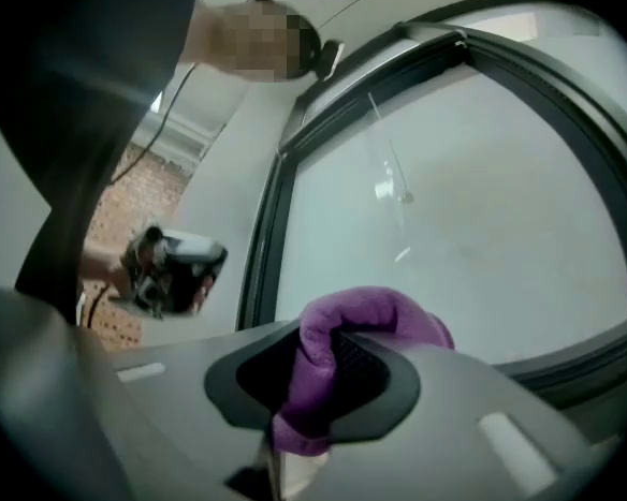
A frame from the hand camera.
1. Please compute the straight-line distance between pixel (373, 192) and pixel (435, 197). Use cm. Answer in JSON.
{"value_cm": 14.8}
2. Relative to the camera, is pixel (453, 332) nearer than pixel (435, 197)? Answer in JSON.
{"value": true}
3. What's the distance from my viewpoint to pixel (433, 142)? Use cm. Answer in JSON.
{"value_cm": 27.3}
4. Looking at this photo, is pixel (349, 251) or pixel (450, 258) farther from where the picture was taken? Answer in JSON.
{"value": "pixel (349, 251)"}
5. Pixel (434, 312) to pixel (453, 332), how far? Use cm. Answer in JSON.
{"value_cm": 4.3}
